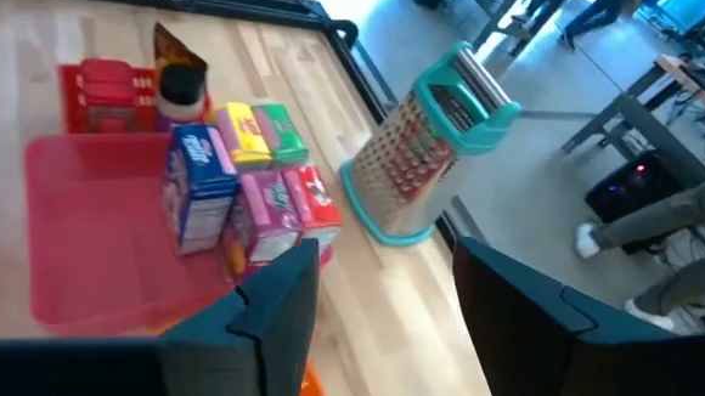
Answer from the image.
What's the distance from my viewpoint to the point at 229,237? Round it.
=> Approximately 40 cm
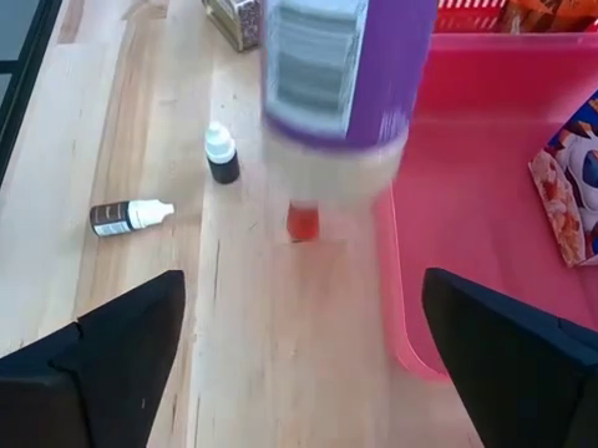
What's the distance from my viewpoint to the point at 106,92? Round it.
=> Approximately 30 cm
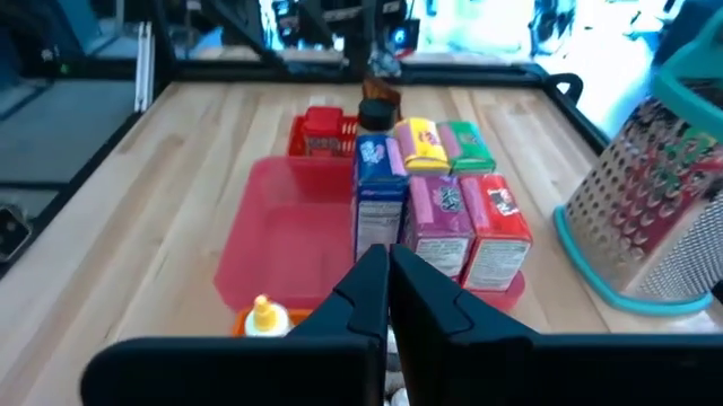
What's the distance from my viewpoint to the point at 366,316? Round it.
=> Approximately 6 cm
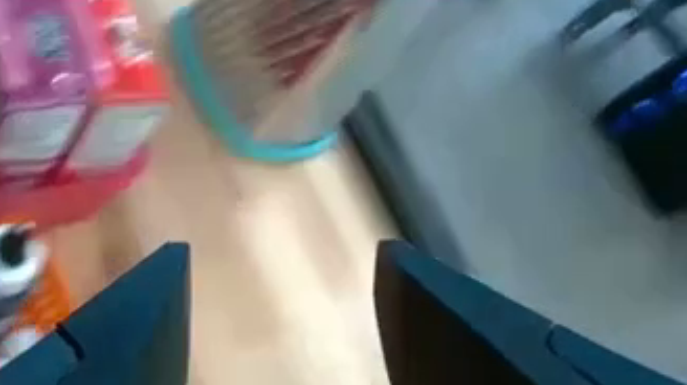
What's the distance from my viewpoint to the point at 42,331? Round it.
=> Approximately 33 cm
